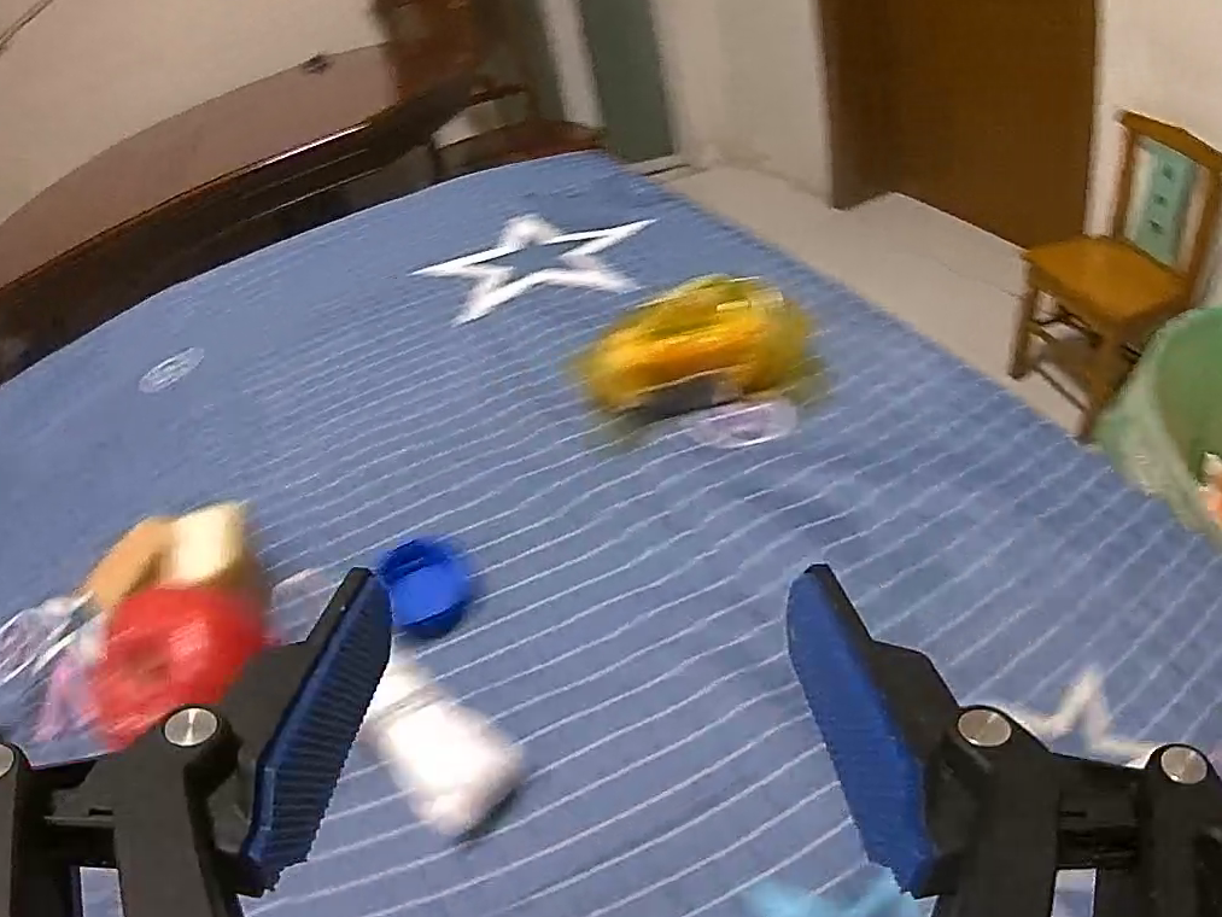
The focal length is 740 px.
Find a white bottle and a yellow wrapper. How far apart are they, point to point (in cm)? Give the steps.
White bottle: at (446, 754), depth ≈ 20.0 cm
Yellow wrapper: at (694, 338), depth ≈ 32.6 cm
Gap in the image plane ≈ 15.9 cm
Depth gap = 32.6 - 20.0 = 12.6 cm
Total distance = sqrt(gap in the image plane^2 + depth gap^2) = sqrt(15.9^2 + 12.6^2) = 20.3 cm
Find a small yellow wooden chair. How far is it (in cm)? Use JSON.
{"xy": [1122, 278], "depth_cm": 106.9}
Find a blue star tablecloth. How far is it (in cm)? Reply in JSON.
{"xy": [712, 652], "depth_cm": 23.4}
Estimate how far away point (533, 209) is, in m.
0.555
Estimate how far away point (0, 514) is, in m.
0.371
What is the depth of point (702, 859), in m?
0.182
